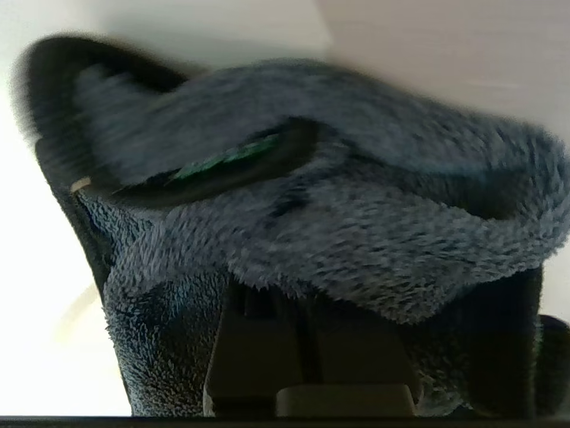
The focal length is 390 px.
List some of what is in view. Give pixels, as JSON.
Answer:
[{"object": "dark grey towel", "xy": [334, 232]}]

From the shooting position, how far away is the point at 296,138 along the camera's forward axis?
91 mm

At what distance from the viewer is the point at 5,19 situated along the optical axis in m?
0.098

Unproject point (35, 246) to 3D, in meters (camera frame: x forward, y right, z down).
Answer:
(0.130, -0.089, 0.012)

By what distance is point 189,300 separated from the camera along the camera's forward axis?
110mm

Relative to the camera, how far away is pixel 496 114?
0.099 metres

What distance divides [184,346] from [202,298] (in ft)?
0.055

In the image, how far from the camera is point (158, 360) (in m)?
0.112

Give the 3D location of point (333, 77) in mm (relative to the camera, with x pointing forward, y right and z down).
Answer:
(90, 11, -31)

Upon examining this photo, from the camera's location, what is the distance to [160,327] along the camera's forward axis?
0.363 feet

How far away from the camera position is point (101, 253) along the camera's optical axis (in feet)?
0.342

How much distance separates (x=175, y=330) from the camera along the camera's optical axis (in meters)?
0.111

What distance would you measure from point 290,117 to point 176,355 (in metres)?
0.076
